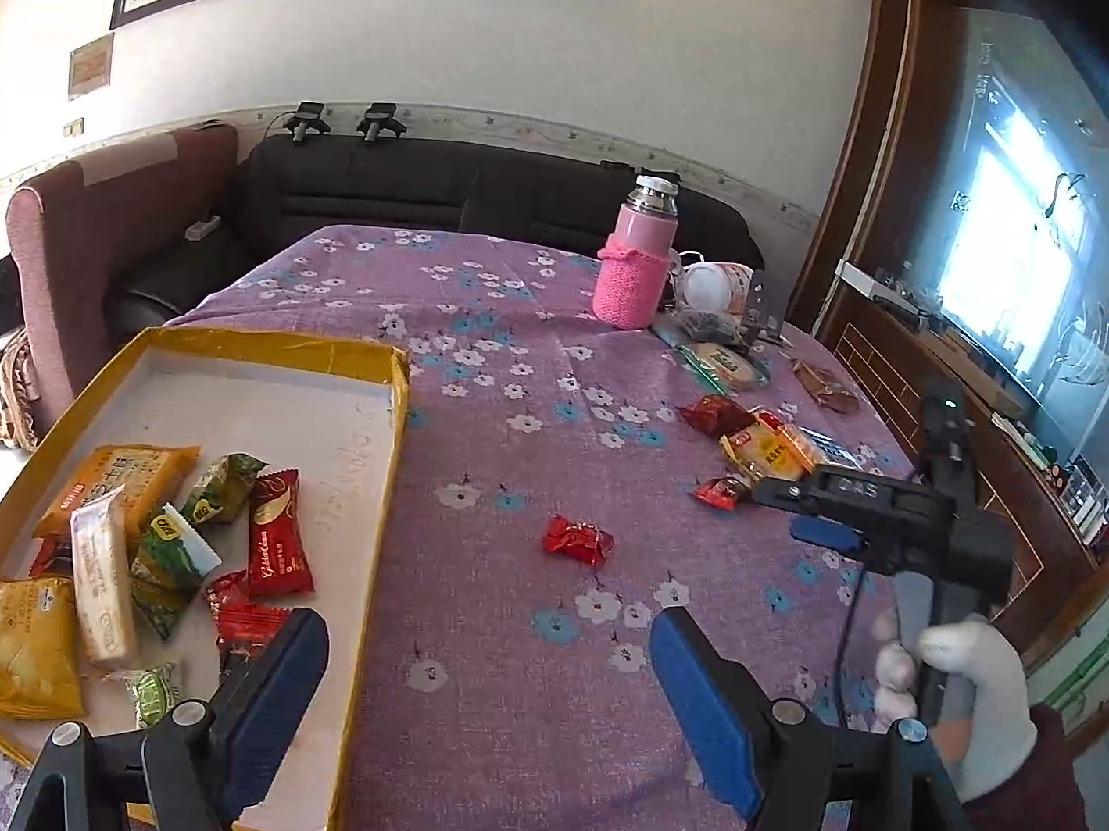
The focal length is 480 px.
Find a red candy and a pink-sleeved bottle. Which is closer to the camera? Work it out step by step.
Red candy: at (577, 538), depth ≈ 27.5 cm
Pink-sleeved bottle: at (635, 265), depth ≈ 47.7 cm
Depths: 27.5 < 47.7
Closer to the camera: red candy
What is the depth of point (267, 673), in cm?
8.3
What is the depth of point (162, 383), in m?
0.312
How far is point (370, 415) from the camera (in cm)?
33.8
